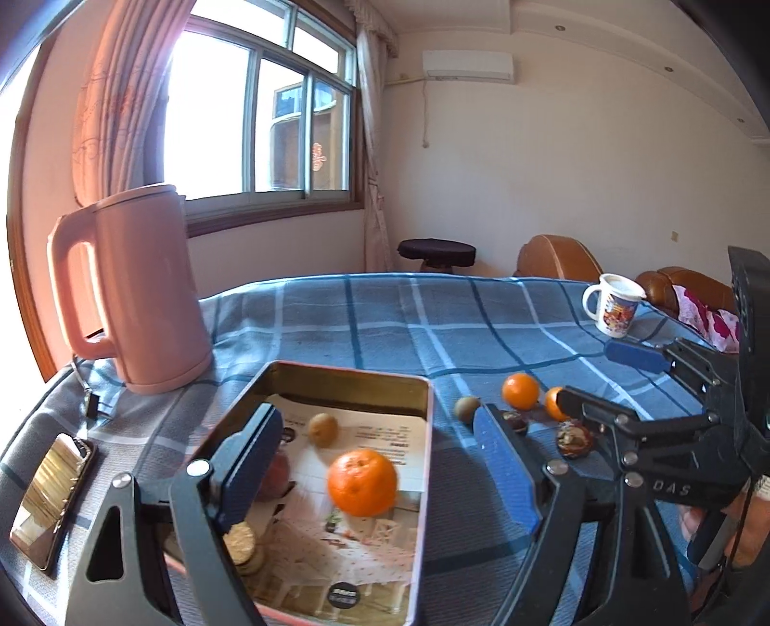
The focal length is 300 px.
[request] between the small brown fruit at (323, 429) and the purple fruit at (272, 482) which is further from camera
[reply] The small brown fruit
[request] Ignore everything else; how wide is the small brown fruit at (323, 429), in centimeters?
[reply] ~2.5 centimeters
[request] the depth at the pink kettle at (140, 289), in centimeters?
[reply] ~23.5 centimeters
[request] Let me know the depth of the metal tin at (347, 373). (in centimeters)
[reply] ~25.1 centimeters
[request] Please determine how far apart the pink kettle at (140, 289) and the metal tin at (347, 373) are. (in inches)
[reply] ~9.4 inches
